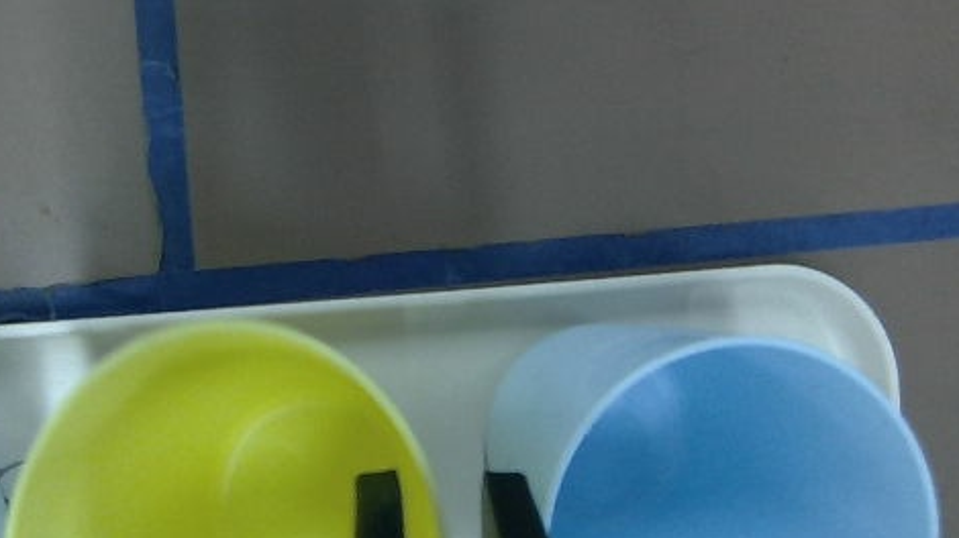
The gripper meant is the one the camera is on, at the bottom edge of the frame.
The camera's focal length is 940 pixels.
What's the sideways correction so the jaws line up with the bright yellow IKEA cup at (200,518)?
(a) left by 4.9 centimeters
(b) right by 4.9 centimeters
a
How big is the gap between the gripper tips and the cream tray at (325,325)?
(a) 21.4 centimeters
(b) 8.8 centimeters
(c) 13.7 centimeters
b
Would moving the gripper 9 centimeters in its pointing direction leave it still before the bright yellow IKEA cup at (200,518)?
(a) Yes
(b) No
b
